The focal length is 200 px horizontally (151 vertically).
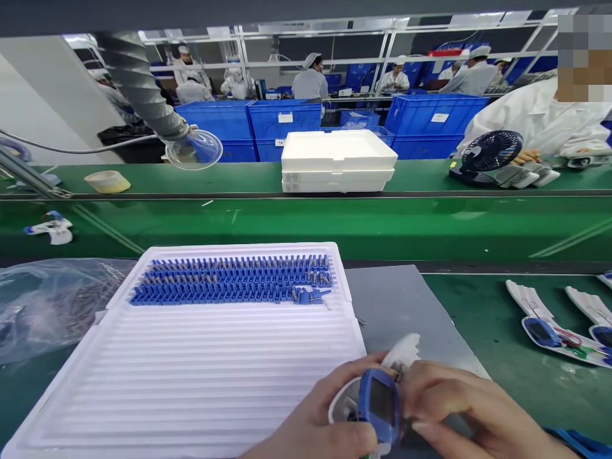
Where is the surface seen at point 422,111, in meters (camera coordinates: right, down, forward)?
(0.853, -1.150, 1.535)

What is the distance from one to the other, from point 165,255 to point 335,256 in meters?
0.332

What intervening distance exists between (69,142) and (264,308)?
7.656ft

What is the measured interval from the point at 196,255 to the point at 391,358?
35.9cm

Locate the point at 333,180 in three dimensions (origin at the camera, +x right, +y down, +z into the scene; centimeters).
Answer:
(8.4, -20.1, 62.1)

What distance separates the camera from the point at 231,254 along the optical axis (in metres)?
0.376

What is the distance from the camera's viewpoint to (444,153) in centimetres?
188.8

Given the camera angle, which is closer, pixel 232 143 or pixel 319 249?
pixel 319 249

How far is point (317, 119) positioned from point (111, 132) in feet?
5.846

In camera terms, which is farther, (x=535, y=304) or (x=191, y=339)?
(x=535, y=304)

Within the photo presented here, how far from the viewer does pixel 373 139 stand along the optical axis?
724 millimetres

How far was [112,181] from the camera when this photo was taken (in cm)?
66.4

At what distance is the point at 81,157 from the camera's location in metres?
1.592

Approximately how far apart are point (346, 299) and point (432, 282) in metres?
0.198

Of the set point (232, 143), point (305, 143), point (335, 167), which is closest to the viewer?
point (335, 167)

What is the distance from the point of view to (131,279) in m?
0.335

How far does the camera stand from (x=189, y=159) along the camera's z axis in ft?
5.371

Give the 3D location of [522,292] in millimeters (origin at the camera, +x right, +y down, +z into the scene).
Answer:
(390, 152, 380)

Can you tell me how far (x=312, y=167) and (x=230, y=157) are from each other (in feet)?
4.945

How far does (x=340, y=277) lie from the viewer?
1.126 ft

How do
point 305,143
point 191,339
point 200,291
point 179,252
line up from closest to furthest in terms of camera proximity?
point 191,339 < point 200,291 < point 179,252 < point 305,143

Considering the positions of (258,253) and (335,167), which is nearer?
(258,253)

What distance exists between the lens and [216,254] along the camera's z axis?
1.230 feet
